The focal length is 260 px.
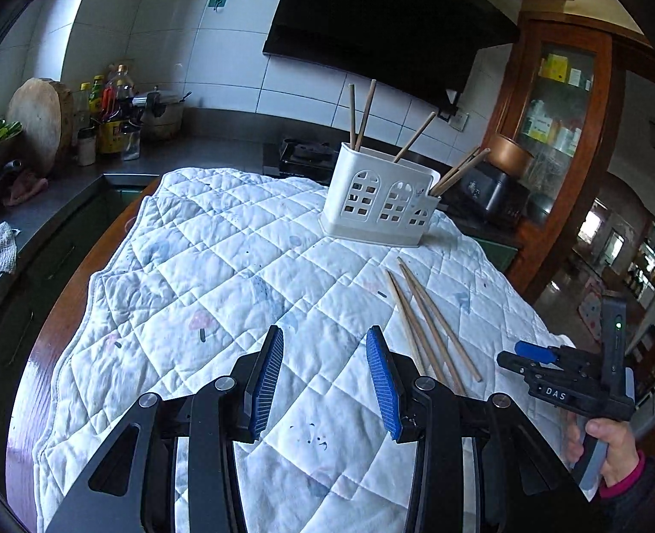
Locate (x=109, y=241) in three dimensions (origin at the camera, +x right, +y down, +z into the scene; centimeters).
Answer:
(-30.3, -3.4, 27.4)

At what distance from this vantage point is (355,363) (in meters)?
0.237

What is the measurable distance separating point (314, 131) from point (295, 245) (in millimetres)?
838

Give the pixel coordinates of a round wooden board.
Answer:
(43, 121)

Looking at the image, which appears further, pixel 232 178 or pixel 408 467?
pixel 232 178

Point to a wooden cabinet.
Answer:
[557,130]

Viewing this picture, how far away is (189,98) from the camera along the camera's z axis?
811 millimetres

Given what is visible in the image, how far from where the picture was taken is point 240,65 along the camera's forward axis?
0.785 m

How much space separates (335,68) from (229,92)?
442mm

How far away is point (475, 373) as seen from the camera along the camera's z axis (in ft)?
0.836

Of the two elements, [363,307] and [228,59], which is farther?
[228,59]

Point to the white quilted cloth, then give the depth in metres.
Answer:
[219,263], 0.299 metres

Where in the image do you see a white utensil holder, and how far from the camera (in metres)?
[381, 199], 0.398 metres

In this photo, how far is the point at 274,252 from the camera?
34.7cm

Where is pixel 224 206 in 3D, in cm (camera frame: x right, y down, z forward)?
(-17.3, -10.2, 41.6)

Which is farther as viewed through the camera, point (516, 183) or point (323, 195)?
point (516, 183)

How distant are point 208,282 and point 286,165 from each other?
60.1cm

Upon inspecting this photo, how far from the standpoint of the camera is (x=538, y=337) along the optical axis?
1.153 ft

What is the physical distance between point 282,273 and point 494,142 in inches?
43.74

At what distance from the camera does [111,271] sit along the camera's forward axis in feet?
0.748

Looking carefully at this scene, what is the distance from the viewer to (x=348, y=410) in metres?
0.194
